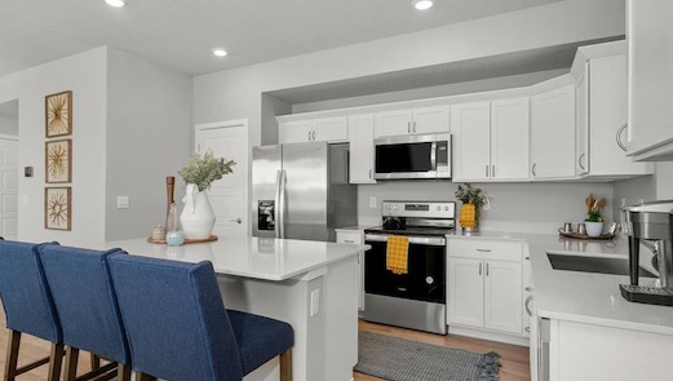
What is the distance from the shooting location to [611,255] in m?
2.38

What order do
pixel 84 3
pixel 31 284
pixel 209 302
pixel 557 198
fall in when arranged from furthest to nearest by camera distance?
1. pixel 557 198
2. pixel 84 3
3. pixel 31 284
4. pixel 209 302

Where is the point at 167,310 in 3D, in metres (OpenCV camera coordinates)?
(-0.61, 0.43, 1.34)

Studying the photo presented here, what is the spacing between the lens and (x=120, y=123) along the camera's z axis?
12.4 feet

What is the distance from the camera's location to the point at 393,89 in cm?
425

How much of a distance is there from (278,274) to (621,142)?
2.20 m

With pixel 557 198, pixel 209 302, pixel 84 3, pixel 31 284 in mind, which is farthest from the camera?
pixel 557 198

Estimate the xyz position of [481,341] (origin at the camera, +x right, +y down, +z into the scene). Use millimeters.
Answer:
(1222, 1290, 3307)

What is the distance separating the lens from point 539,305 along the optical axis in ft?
4.15

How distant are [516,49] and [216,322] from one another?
3.07 m

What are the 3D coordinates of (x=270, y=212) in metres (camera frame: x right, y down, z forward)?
(-0.71, 0.24, 4.06)

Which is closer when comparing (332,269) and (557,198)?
(332,269)

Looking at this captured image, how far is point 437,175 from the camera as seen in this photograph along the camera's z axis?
363 cm

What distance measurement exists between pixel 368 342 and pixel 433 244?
100cm

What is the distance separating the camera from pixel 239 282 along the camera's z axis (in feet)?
6.69

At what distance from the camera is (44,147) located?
411cm

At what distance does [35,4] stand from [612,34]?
4.35 m

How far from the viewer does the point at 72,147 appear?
387cm

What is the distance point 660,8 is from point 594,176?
1.65 meters

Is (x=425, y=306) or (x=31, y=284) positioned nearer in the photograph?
(x=31, y=284)

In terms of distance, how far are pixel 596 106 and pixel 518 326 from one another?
172 centimetres

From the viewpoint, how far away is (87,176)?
375 centimetres
